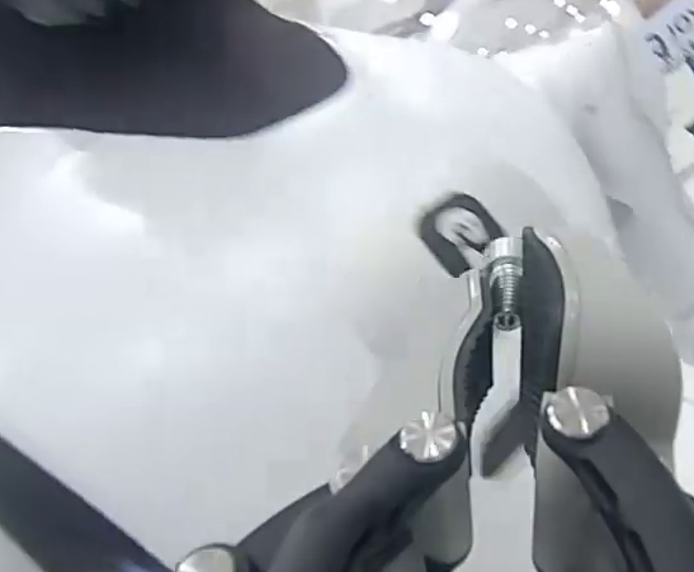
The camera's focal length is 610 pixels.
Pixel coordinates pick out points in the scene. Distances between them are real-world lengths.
[request] I want to know how far pixel (363, 261) is from pixel (399, 146).
[reply] Somewhere around 5.7 centimeters.
[request] How far is pixel (363, 261) from where the picture was taken?
[reply] Its depth is about 21.0 centimeters.
[request] depth of pixel (128, 533)
[reply] Roughly 19.7 centimeters from the viewpoint.
[request] Estimate, in the real 3D scene, the distance from pixel (128, 533) to pixel (135, 113).
[reply] Just about 14.7 centimeters.
[request] Pixel (135, 113) is less than 20 centimeters from camera, true? Answer yes or no.
[reply] No.
[request] From the camera's viewpoint, is pixel (687, 530) closer in than pixel (452, 85)? Answer yes or no.
[reply] Yes.
[request] what is distance of pixel (127, 217) to the camera
[reply] Its depth is about 22.7 centimeters.
